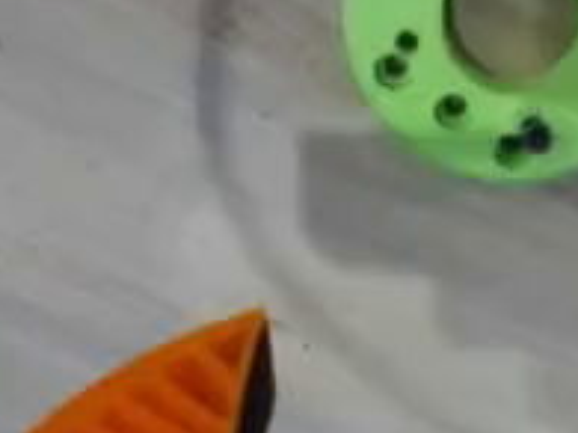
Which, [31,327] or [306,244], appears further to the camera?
[31,327]

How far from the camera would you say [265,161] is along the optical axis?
12.83 inches

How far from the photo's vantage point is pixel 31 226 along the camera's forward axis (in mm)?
347

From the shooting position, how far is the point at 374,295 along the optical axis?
0.334 metres

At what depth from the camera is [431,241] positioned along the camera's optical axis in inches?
12.79

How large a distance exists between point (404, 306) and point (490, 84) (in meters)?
0.079

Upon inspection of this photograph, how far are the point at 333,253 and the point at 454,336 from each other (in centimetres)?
4.6

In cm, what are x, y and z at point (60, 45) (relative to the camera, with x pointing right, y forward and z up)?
(-6.2, 32.6, 4.7)

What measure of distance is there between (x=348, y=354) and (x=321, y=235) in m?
0.041

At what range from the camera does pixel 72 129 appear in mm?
334

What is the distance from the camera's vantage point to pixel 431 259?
32.7 centimetres

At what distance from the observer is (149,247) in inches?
13.47

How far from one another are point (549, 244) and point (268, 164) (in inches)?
3.41

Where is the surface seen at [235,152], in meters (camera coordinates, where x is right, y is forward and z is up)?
(-0.015, 0.327, 0.018)

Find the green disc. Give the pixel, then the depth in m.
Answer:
(514, 4), 0.294 m

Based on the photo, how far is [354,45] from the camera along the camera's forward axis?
289 millimetres
